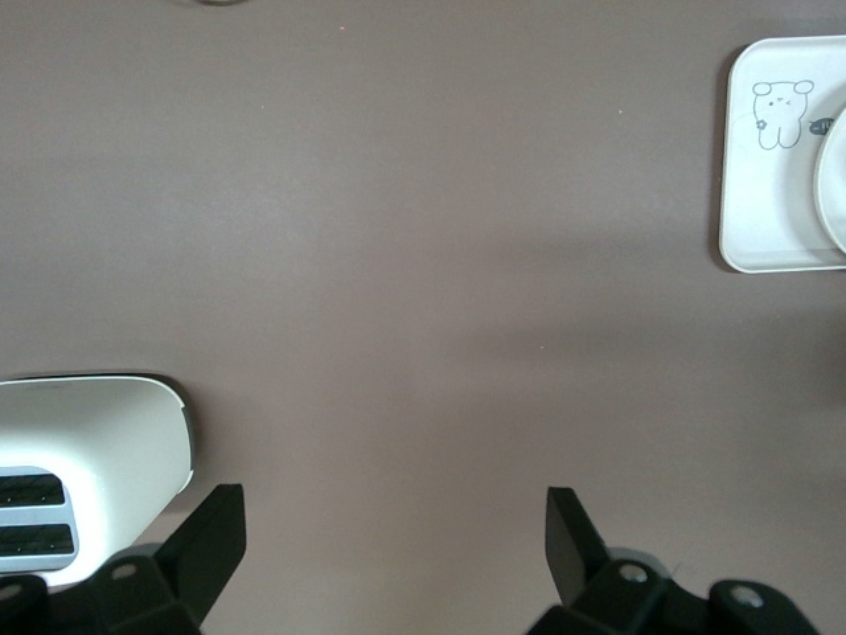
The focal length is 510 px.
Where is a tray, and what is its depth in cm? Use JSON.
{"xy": [780, 159], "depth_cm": 50.9}
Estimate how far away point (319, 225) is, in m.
0.506
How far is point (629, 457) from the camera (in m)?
0.565
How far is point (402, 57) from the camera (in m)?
0.480
